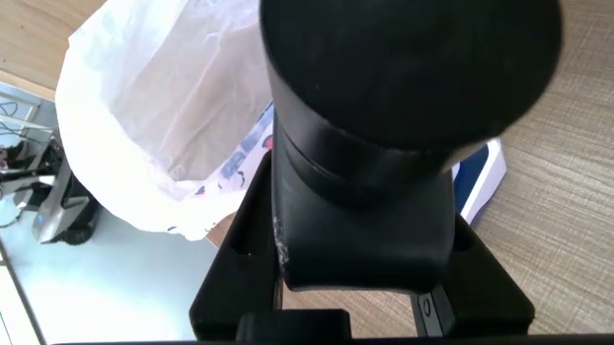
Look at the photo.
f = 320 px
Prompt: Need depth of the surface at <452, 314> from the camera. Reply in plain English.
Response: It's 72 mm away.

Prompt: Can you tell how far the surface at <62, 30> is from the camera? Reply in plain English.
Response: 585 mm from the camera.

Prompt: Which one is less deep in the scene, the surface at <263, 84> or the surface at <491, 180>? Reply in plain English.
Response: It's the surface at <491, 180>.

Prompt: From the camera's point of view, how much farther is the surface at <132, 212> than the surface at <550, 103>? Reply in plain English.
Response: I'd say 97 mm.

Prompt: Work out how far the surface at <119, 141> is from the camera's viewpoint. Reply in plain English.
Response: Roughly 362 mm.

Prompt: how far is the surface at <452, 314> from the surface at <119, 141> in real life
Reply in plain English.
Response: roughly 385 mm

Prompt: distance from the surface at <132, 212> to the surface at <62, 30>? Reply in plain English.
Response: Around 481 mm.

